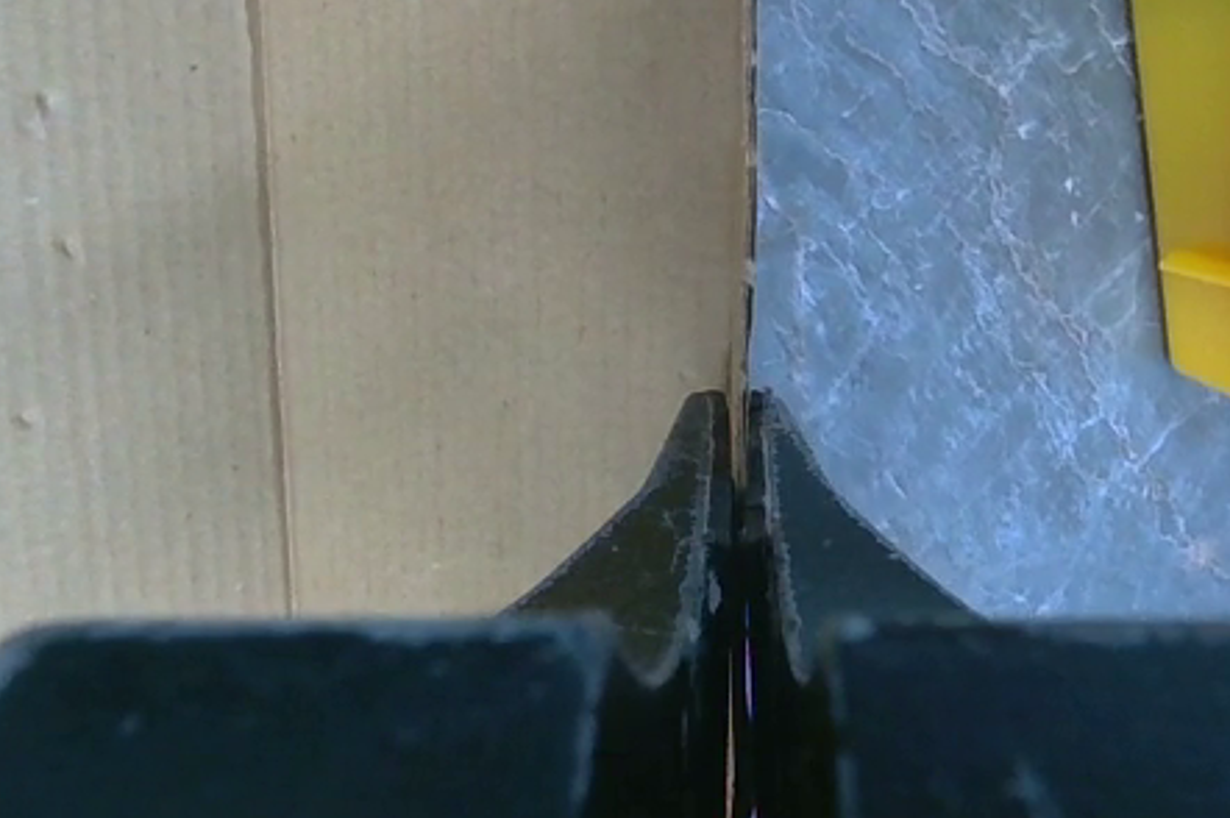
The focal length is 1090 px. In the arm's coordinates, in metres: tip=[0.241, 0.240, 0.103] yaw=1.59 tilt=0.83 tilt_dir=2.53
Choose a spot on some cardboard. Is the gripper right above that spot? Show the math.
Cardboard: pixel (307, 182)
Spot straight below the gripper: (521, 304)
Error right in the image ≈ -0.034 m
Error up in the image ≈ 0.026 m
Image right, in the arm's axes = (cos(yaw), sin(yaw)) = (cos(1.59), sin(1.59)) = (-0.019, 1.000)
Image up, in the arm's axes = (-sin(yaw), cos(yaw)) = (-1.000, -0.019)
Move = error right · image right + error up · image up = -0.034 · (-0.019, 1.000) + 0.026 · (-1.000, -0.019) = (-0.025, -0.034) m
New position = tip + move = (0.241, 0.240) + (-0.025, -0.034) = (0.216, 0.206) m
Distance to move = √((-0.025)² + (-0.034)²) = 0.042 m
Lined up (within 0.02 m)? 0.042 ≥ 0.02, so no
